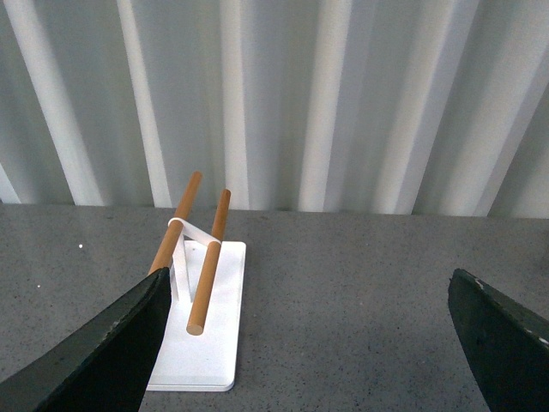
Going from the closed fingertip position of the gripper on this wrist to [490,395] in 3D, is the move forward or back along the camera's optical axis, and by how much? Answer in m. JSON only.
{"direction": "back", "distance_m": 0.018}

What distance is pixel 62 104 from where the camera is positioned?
0.55 meters

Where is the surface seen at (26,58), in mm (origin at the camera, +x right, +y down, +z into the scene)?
(-371, -228, 508)

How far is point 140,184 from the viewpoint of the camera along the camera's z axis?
68.9 centimetres

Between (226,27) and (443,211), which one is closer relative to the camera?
(226,27)

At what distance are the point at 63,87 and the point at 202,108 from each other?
21.9 cm

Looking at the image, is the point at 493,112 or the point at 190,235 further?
the point at 493,112

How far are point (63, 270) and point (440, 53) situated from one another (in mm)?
646

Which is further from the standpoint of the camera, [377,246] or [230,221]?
[230,221]

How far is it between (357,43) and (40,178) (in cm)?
63.8

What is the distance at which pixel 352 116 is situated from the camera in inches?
23.03

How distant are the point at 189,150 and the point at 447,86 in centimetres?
45.3

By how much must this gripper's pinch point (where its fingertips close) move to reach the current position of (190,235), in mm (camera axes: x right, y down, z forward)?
(-103, 6, 281)

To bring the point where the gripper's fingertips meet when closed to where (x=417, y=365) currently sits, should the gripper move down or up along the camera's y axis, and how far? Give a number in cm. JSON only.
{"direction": "down", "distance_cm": 15.8}

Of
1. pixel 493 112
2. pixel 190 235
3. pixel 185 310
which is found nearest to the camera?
pixel 190 235

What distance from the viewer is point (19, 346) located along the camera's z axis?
1.303ft

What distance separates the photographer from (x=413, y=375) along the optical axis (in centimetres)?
38.5

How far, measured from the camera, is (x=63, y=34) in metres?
0.51

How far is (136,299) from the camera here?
3.22 inches

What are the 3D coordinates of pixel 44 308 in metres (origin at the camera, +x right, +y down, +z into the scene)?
(-0.301, 0.128, 0.444)

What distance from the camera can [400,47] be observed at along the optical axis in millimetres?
535

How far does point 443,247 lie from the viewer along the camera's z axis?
0.59m

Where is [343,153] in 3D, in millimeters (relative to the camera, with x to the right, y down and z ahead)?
(126, -105, 620)

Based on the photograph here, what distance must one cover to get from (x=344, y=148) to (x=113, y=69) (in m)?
0.41

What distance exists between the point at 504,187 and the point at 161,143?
0.68 metres

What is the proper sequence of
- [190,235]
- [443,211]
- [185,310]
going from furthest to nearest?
[443,211] → [185,310] → [190,235]

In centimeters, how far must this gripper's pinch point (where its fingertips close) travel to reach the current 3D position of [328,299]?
39.6
